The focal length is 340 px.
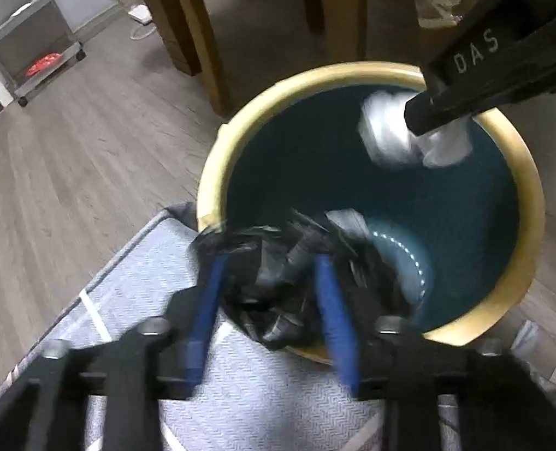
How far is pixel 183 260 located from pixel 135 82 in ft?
2.628

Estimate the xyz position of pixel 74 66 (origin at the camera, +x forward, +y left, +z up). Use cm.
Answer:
(102.7, 80.1, 59.3)

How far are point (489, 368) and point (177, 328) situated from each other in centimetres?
8.2

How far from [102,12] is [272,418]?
63.48 inches

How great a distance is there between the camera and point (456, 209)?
34.0 centimetres

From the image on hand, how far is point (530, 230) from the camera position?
0.180m

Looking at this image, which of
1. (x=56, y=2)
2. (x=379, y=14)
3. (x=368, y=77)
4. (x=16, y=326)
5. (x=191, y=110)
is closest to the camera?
(x=368, y=77)

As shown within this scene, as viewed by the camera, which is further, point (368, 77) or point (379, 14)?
point (379, 14)

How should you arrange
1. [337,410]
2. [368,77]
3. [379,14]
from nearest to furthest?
[337,410], [368,77], [379,14]

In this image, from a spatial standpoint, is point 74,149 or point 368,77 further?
point 74,149

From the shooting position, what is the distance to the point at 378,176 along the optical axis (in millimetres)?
398

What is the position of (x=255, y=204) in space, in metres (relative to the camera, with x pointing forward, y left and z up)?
(0.313, 0.021, 0.020)

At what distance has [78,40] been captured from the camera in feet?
3.619

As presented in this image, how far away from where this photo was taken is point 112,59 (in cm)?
96.7

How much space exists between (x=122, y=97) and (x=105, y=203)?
36.9 cm

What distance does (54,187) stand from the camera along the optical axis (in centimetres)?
69.1

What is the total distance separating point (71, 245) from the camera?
59.2 cm

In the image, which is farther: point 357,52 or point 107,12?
point 107,12

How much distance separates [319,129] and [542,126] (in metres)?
0.545

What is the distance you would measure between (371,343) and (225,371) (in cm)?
16.0

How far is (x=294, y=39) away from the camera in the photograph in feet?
2.623

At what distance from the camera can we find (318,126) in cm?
32.6

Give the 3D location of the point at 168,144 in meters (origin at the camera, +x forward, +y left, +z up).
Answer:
(0.675, 0.233, 0.168)
